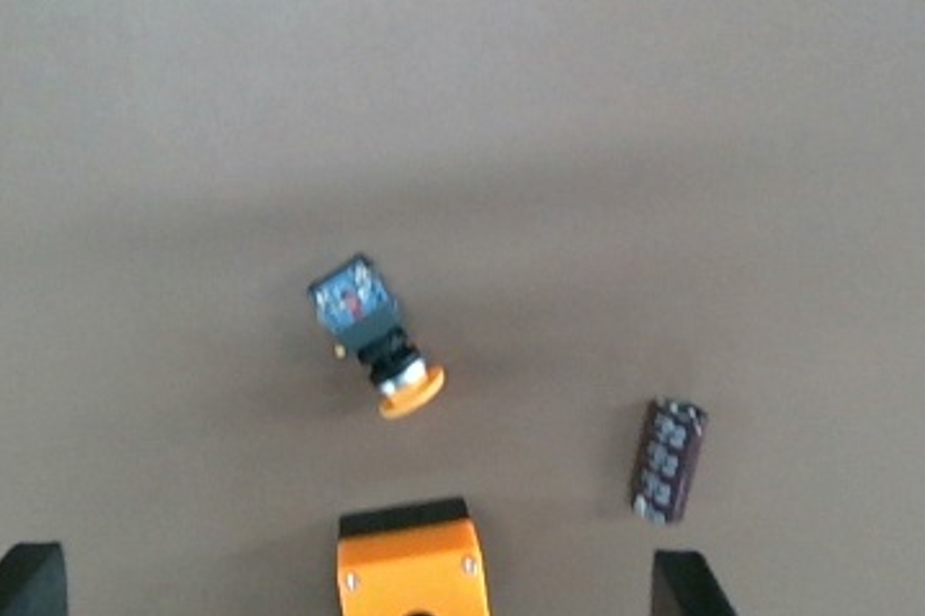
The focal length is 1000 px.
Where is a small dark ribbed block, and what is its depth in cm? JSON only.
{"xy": [673, 460], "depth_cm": 53.4}
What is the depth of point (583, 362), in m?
0.55
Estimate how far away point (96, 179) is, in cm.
50.7
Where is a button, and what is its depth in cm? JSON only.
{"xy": [372, 333], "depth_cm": 51.5}
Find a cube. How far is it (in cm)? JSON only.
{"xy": [421, 609], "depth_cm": 49.6}
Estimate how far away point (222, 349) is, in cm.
52.7
